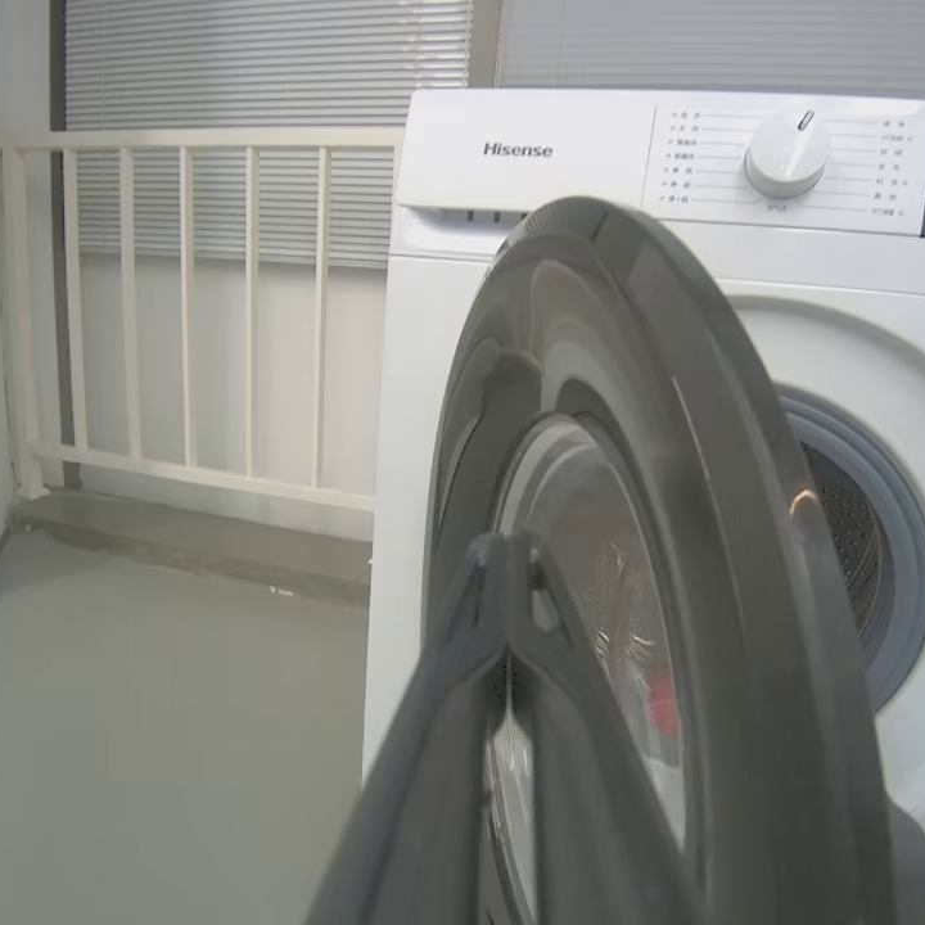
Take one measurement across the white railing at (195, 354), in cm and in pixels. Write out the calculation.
True size ≈ 80.9 cm
Opposite edges: (194, 483), (199, 130)
Size in pixels = √((199 - 194)² + (483 - 130)²) = 353 px
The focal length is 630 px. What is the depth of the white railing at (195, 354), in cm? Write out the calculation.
Distance = focal length × true size / size in pixels = 630 × 80.9 / 353 = 144.4 cm
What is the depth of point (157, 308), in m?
1.489
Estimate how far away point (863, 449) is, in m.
0.469
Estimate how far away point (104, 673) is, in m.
1.145
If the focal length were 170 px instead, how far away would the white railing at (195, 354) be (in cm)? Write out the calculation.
Distance = focal length × true size / size in pixels = 170 × 80.9 / 353 = 39.0 cm
